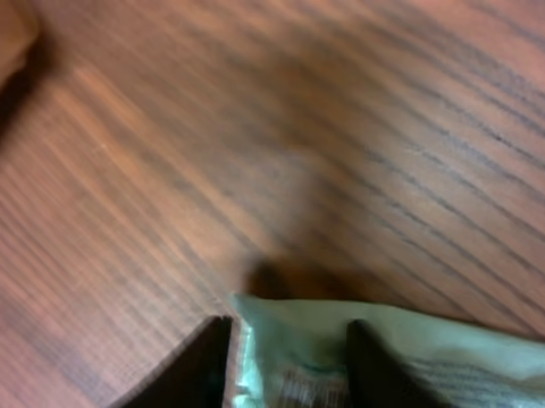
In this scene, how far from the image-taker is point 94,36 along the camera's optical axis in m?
0.104

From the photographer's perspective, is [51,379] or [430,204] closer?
[430,204]

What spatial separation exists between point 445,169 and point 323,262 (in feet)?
0.134

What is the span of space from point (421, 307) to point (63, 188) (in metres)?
0.110

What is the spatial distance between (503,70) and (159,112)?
9.1cm

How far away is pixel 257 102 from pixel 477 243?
7.0 centimetres

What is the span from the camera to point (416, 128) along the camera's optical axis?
93 millimetres

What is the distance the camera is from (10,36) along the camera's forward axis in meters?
0.093

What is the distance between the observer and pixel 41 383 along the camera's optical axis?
0.407 ft

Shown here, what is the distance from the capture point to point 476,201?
93 mm

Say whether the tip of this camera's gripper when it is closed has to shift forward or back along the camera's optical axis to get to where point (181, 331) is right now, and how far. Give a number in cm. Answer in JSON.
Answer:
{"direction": "forward", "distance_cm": 1.8}

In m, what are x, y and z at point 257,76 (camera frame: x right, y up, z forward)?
(-0.004, 0.034, 0.098)

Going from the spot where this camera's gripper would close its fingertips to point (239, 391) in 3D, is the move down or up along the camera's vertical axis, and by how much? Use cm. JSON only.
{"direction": "down", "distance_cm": 2.1}

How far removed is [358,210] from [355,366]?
4.0 centimetres

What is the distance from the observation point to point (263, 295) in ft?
0.350

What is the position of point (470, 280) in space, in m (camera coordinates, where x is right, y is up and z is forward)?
(0.053, -0.021, 0.097)

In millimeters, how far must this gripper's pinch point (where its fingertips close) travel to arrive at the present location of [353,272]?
25

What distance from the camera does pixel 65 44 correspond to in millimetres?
106

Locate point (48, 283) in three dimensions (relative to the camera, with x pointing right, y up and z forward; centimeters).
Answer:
(-7.0, -2.5, 11.8)

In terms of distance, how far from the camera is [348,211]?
0.099 m

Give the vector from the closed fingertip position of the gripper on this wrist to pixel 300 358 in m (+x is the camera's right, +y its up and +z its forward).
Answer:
(0.004, -0.009, 0.007)

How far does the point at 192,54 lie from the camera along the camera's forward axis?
10.0cm

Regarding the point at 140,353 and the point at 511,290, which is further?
the point at 140,353

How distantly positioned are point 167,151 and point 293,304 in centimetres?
5.6
